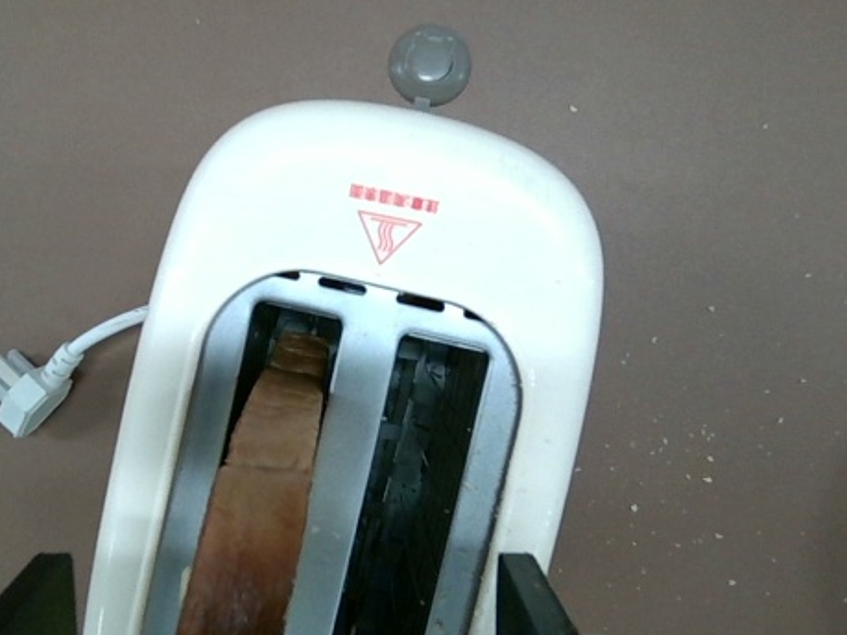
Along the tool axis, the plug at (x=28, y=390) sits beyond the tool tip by 6.9 inches.
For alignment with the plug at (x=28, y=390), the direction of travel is left.
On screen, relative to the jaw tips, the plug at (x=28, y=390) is higher.
